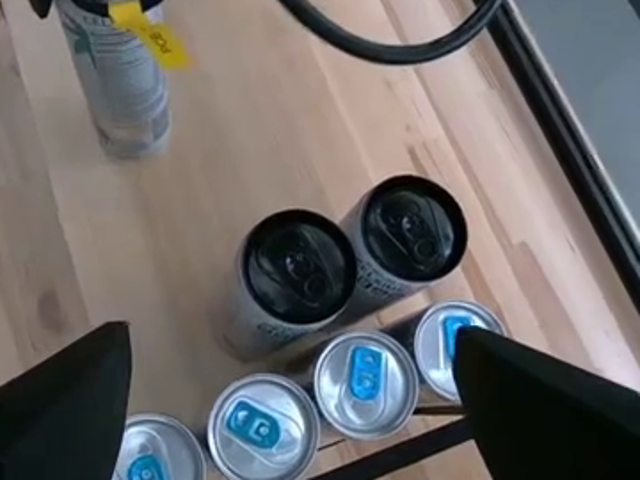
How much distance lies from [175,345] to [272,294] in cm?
16.0

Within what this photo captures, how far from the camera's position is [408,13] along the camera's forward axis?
581mm

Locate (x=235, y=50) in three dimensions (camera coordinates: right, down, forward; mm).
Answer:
(-70, -155, 469)

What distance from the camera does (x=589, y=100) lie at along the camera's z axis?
5.801ft

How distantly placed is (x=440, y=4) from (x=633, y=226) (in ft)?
0.92

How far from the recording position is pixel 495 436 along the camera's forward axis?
96 millimetres

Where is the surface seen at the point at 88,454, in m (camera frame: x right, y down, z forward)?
(-0.033, 0.031, 0.079)

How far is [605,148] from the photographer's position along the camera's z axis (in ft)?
5.67

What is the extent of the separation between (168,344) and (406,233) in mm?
194

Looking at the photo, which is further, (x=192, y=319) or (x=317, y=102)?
(x=317, y=102)

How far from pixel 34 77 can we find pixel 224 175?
0.16 meters

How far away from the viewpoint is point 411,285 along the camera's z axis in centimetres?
28.0

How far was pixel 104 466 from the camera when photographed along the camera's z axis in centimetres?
8.5

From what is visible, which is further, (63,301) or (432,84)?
(432,84)

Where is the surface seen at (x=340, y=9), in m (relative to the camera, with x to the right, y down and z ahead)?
(0.018, -0.222, 0.562)

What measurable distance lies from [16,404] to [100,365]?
1.6 cm

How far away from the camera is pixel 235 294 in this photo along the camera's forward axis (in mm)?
289

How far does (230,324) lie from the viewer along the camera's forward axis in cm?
34.5

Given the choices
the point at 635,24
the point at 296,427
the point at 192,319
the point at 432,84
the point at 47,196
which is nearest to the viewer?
the point at 296,427

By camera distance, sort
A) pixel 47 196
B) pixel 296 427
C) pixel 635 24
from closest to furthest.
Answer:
1. pixel 296 427
2. pixel 47 196
3. pixel 635 24

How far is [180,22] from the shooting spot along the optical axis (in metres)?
0.46

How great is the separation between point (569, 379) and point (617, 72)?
2.01 meters

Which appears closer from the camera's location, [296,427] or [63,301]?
[296,427]
